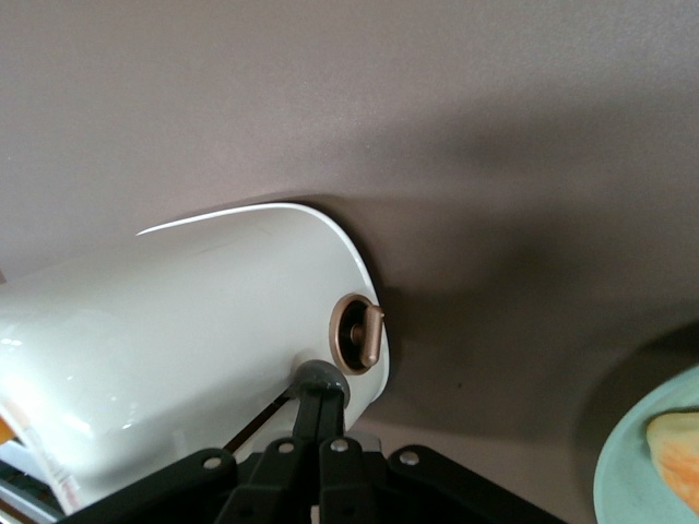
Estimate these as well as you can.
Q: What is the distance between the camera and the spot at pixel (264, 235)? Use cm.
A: 20.1
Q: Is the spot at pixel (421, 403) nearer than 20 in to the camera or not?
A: yes
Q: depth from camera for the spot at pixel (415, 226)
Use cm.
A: 21.9
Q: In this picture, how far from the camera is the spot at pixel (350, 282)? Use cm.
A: 21.5
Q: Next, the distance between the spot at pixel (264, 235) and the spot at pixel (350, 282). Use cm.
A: 4.9
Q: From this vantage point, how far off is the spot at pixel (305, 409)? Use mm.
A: 137
